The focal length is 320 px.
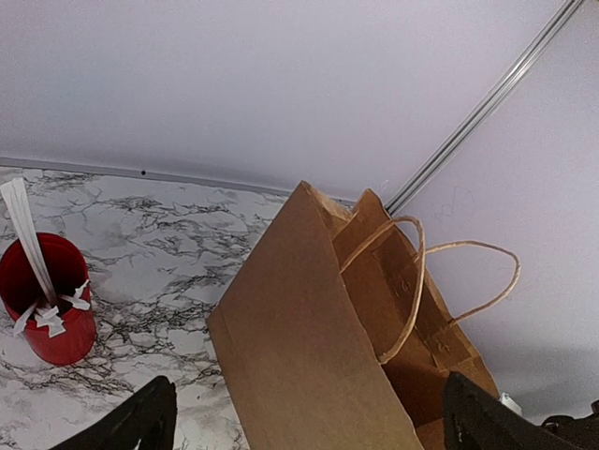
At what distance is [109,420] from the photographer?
62mm

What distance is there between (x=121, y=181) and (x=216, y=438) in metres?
0.486

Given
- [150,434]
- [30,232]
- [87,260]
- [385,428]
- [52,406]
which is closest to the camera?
[150,434]

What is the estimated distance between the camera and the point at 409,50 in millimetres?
573

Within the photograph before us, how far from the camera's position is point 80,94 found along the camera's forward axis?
423mm

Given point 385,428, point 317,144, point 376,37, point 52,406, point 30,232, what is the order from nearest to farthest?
point 385,428
point 30,232
point 52,406
point 376,37
point 317,144

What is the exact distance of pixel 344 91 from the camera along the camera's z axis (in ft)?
2.041

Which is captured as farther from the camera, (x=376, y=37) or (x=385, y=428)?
(x=376, y=37)

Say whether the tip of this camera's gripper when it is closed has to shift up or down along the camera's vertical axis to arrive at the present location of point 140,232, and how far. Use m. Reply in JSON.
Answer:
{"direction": "up", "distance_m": 0.052}

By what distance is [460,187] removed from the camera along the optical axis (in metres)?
0.838

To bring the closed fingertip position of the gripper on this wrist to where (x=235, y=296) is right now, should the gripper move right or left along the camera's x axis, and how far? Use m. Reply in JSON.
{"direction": "left", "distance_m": 0.087}

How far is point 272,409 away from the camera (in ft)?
1.017

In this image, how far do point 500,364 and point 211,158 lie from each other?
88.5 centimetres

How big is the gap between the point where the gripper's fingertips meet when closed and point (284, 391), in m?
0.224

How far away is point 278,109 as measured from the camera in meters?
0.611

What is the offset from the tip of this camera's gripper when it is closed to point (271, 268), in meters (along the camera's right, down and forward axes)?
(-0.034, -0.016, 0.217)

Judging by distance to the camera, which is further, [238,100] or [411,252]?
[238,100]

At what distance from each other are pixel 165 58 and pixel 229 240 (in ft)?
1.170

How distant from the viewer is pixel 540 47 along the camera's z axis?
1.959ft

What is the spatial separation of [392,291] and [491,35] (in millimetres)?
693

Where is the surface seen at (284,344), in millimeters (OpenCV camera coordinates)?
(-19, 107, 287)

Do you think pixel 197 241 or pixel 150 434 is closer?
pixel 150 434

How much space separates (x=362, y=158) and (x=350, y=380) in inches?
26.60

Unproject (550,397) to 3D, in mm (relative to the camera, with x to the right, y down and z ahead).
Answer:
(614, 414, 550)

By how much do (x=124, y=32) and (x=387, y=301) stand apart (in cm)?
54.7

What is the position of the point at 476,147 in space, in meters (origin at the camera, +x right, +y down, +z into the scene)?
(0.492, -0.239, 0.795)

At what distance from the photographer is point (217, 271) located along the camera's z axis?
0.541 metres
